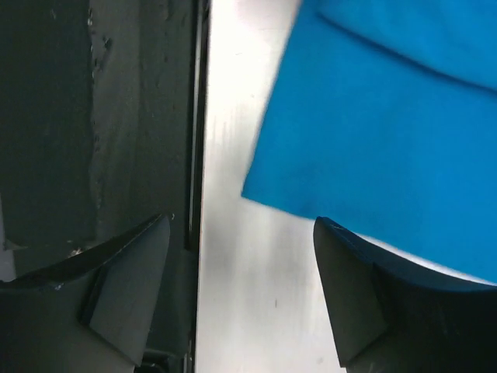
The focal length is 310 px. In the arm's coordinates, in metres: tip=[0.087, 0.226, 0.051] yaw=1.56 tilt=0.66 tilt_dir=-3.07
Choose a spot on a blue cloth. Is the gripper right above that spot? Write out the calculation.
Blue cloth: at (388, 116)
Where the gripper would land: (247, 197)
Offset right in the image ≈ 0.084 m
Offset up in the image ≈ 0.052 m
Image right, in the arm's axes = (cos(yaw), sin(yaw)) = (cos(1.56), sin(1.56)) = (0.011, 1.000)
Image up, in the arm's axes = (-sin(yaw), cos(yaw)) = (-1.000, 0.011)
Move = offset right × image right + offset up × image up = 0.084 × (0.011, 1.000) + 0.052 × (-1.000, 0.011) = (-0.051, 0.085) m
Goal = tip + move = (0.087, 0.226) + (-0.051, 0.085) = (0.036, 0.311) m
Length of the move = √((-0.051)² + 0.085²) = 0.099 m
Lined up (within 0.02 m)? 0.099 ≥ 0.02, so no
